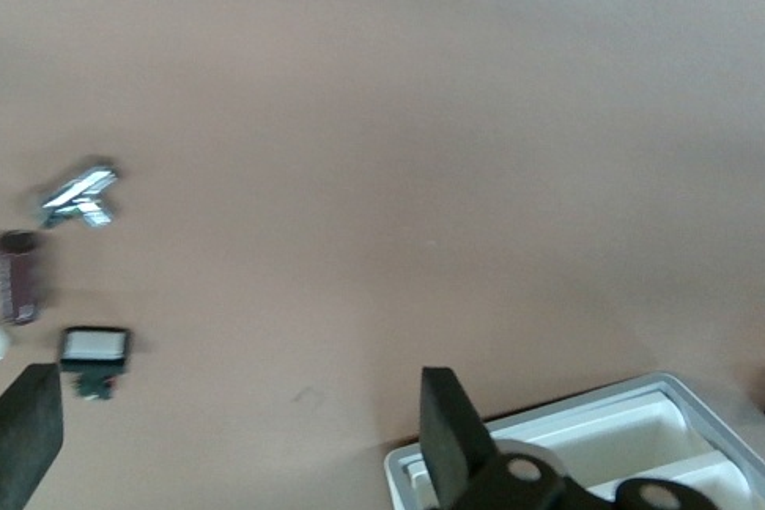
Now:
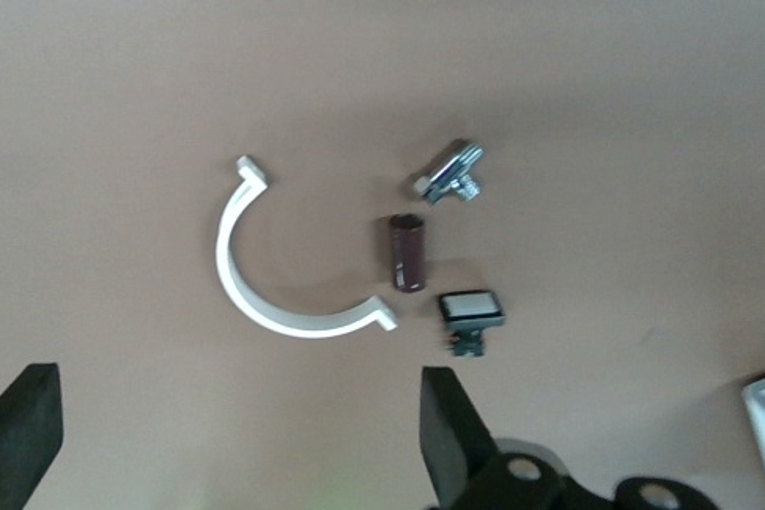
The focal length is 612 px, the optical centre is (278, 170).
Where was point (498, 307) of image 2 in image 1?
[124, 352]
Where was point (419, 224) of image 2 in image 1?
[31, 246]
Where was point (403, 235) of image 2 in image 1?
[11, 256]
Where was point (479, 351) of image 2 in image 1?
[105, 395]
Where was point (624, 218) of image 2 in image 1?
[282, 273]
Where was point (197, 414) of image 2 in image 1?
out of view
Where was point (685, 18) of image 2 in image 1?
[366, 68]
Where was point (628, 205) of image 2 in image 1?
[288, 260]
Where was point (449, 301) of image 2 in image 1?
[72, 337]
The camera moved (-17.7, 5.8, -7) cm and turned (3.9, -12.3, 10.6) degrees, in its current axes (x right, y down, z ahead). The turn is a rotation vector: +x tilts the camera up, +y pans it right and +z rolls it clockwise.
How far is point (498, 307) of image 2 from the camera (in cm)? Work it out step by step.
Same point in image 1: (124, 352)
Lens distortion: small
Without the rotation = (124, 352) rotated by (-3.9, 12.3, -10.6) degrees = (295, 407)
Shift in x = 295 − 498 = -203 px
Pixels from centre = 295 − 278 = 17 px
Depth = (focal length × move right − pixels from centre × move ahead) / shift = (612 × (-17.7) − 17 × (-7)) / (-203) = (-10832.4 − (-119)) / (-203) = -10713.4 / (-203) = 52.8 cm
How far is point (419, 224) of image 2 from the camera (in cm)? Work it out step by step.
Same point in image 1: (31, 246)
Lens distortion: small
Without the rotation = (31, 246) rotated by (-3.9, 12.3, -10.6) degrees = (192, 314)
Shift in x = 192 − 419 = -227 px
Pixels from centre = 192 − 278 = -86 px
Depth = (focal length × move right − pixels from centre × move ahead) / shift = (612 × (-17.7) − (-86) × (-7)) / (-227) = (-10832.4 − 602) / (-227) = -11434.4 / (-227) = 50.4 cm
